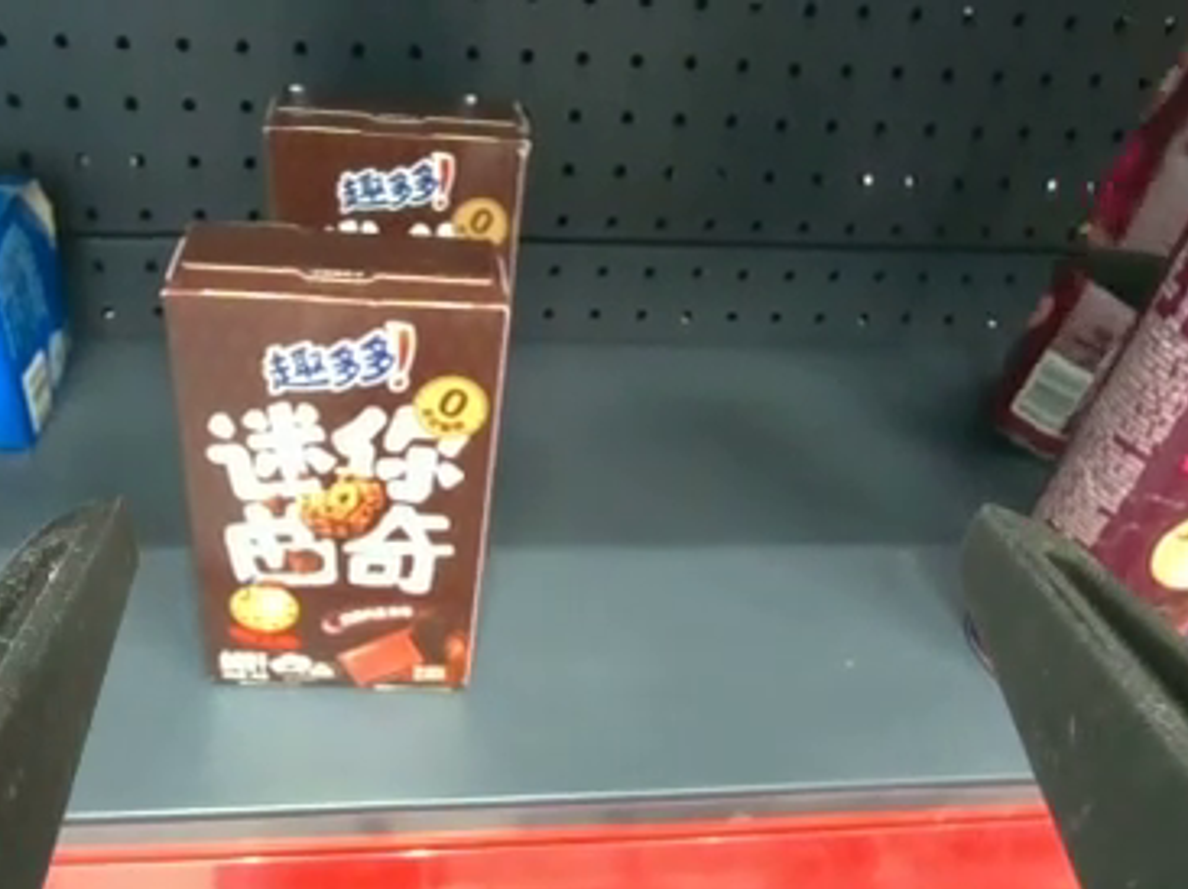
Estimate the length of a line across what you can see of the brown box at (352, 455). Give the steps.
Actual size ≈ 8.9 cm
Edge pixels: (181, 451), (493, 460)
Size in pixels = sqrt((493 - 181)^2 + (460 - 451)^2) = 312 px
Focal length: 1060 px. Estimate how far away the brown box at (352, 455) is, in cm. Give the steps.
Distance from the camera = focal length * actual size / size in pixels = 1060 * 8.9 / 312 = 30.2 cm
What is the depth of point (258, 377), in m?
0.288
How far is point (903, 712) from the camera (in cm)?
38.7
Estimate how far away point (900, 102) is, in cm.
49.4
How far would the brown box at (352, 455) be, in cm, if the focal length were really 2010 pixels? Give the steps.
Distance from the camera = focal length * actual size / size in pixels = 2010 * 8.9 / 312 = 57.3 cm
